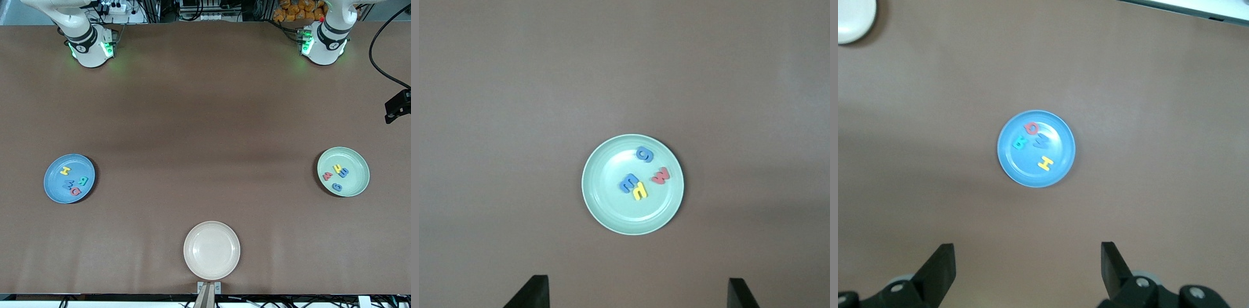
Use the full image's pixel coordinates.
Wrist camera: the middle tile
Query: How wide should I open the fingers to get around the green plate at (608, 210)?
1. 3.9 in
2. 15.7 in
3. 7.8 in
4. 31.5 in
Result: 3.
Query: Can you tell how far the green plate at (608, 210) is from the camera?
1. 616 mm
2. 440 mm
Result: 1.
